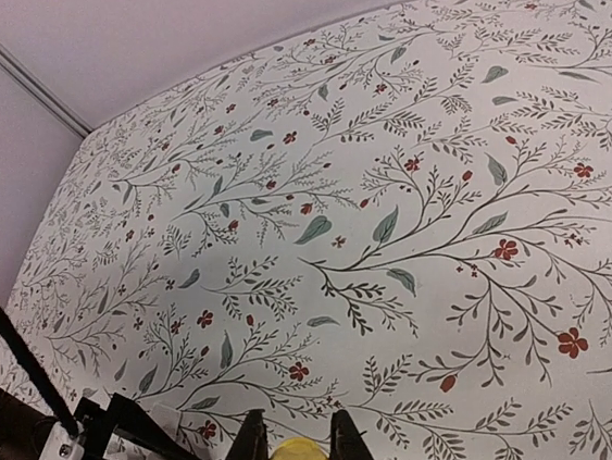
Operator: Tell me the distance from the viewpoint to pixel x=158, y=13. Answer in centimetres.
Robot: 52.2 centimetres.
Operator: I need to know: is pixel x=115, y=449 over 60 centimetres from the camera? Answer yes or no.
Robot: No.
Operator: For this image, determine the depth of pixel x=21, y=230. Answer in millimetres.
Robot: 634 millimetres.
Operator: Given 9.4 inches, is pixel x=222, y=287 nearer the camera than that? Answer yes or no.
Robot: No.
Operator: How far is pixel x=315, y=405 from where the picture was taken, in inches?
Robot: 8.9 inches.
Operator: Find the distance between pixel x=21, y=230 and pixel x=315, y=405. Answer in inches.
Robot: 29.5 inches.
